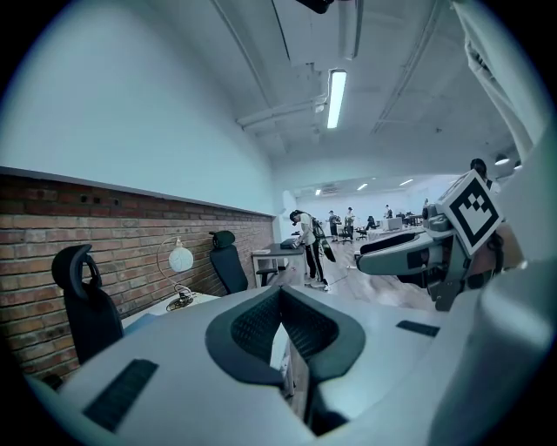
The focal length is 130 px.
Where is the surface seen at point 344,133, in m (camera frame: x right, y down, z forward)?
(1.675, -2.350, 2.846)

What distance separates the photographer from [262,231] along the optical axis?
8.515ft

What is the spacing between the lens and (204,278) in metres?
1.059

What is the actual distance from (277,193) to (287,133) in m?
1.461

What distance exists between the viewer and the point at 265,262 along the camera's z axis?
2.611 meters

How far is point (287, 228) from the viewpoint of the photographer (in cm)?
389.3

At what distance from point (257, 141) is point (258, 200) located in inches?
50.43

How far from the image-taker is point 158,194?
64.6 centimetres

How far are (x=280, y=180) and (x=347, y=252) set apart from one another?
10.275ft

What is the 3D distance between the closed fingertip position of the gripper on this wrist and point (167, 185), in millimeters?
975

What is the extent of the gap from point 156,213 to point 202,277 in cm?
65.2

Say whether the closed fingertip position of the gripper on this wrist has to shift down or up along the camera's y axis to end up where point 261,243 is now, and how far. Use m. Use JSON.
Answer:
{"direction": "down", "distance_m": 0.314}

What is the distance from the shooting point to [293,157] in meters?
3.206

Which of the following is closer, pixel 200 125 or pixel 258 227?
pixel 200 125

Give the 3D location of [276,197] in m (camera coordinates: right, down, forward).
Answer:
(-0.083, -0.688, 3.344)

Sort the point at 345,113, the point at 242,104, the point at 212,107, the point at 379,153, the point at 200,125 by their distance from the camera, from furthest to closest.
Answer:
the point at 379,153 → the point at 345,113 → the point at 242,104 → the point at 212,107 → the point at 200,125

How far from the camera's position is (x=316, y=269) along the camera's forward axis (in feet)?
7.429

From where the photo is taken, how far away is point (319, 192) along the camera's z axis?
4.990 m

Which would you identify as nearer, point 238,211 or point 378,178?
point 238,211

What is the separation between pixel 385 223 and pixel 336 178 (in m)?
1.629

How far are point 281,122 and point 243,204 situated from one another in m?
1.780

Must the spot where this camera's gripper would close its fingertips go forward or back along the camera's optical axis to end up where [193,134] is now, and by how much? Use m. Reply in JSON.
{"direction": "forward", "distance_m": 0.769}

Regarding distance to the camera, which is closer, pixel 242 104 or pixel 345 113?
pixel 242 104

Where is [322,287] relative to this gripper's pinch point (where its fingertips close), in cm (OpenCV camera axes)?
(73.7, 105.6, 200.5)

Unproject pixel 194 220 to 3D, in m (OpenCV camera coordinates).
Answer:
(-0.742, -0.029, 1.041)

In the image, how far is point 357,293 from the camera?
5.732 ft

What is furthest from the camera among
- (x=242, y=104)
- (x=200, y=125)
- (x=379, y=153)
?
(x=379, y=153)
